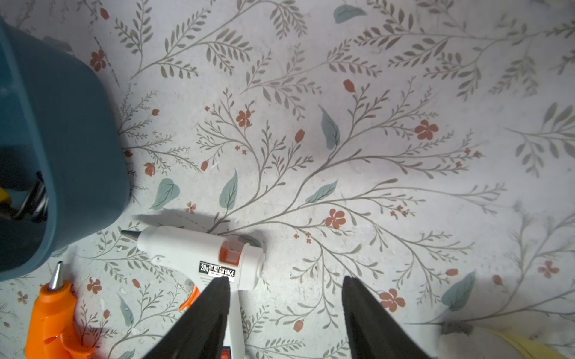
On a slide of this picture viewed from its printed side, which way from the white glue gun at (206, 256) is the orange gun at (52, 342), left or right? Answer: left
If this photo were flipped vertically, which side of the white glue gun at (206, 256) would the orange gun at (52, 342) appear on, right or left? Answer: left
